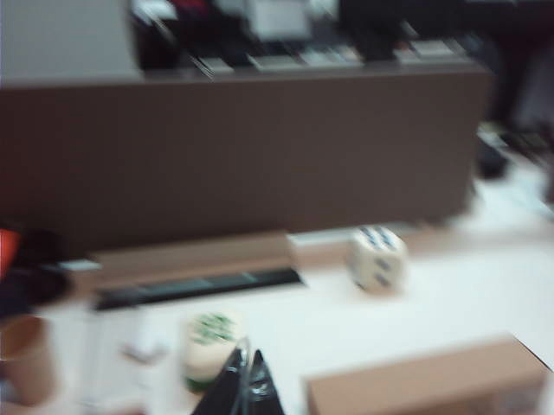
Question: Work out how far the spot at pixel (284,223) is from the camera's viewpoint. I need it in centimetres. Just the number.
Answer: 80.0

Question: Find the distance between the spot at pixel (525,157) and the camera. I need it in centimetres. Just the number.
Answer: 122.5

Question: the spot at pixel (213,387) further from lens than the spot at pixel (297,386)
Answer yes or no.
Answer: No

Question: Say whether the spot at pixel (278,144) sits closer to the lens than the spot at pixel (310,242) does. Answer yes or no.
Answer: Yes

Question: Depth of the spot at pixel (173,205) from the viewer, in centimetres? Just the number.
Answer: 73.0

